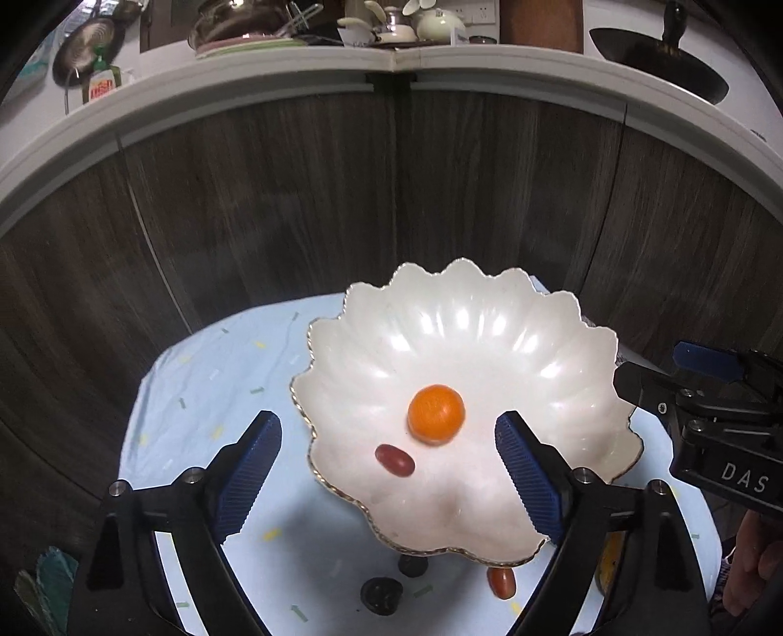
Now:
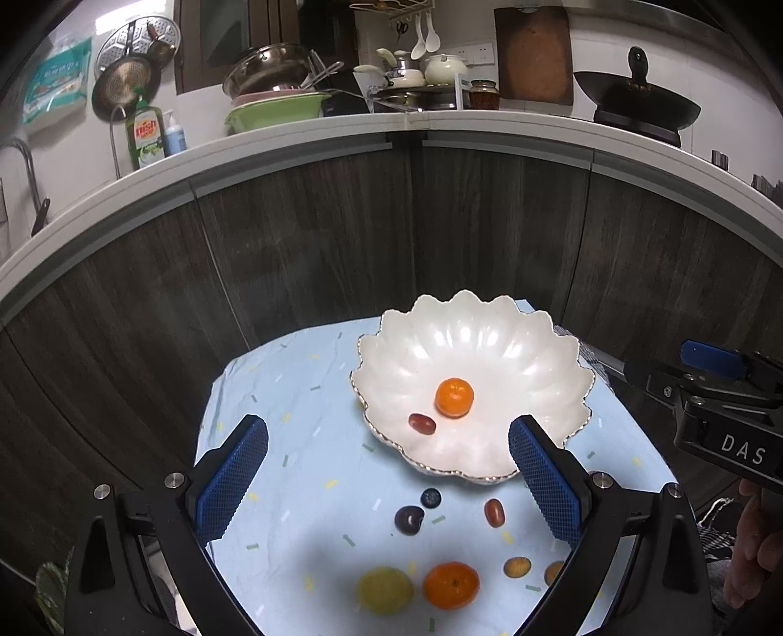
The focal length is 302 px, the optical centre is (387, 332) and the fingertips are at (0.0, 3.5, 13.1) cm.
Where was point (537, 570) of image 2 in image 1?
out of view
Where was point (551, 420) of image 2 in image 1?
[582, 446]
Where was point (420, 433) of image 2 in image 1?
[391, 474]
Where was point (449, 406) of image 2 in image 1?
[430, 430]
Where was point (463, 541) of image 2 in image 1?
[456, 617]
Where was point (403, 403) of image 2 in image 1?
[373, 419]
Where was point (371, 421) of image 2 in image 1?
[316, 464]
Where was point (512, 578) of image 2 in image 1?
out of view
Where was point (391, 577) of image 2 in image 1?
out of view
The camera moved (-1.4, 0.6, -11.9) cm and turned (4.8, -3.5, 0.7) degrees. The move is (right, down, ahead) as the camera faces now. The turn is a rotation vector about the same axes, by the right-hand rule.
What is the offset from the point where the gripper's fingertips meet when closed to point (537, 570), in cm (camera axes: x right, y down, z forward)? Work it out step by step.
In image 1: out of view, so can't triangulate
Estimated depth ≈ 18.9 cm
Right of the camera ≈ 14.0 cm
Down from the camera ≈ 22.3 cm
From the fingertips = (right, down, depth) − fingertips = (14.0, 22.3, 18.9) − (0.0, 3.5, 13.1) = (14.0, 18.8, 5.8) cm
If I closed now, would that point be between the fingertips? no
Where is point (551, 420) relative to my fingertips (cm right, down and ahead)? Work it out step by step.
In image 1: (582, 446)
Lens distortion: too large to triangulate
Estimated depth ≈ 30.1 cm
Right of the camera ≈ 18.9 cm
Down from the camera ≈ 10.3 cm
From the fingertips = (right, down, depth) − fingertips = (18.9, 10.3, 30.1) − (0.0, 3.5, 13.1) = (18.9, 6.8, 17.0) cm
If I closed now, would that point be between the fingertips? no
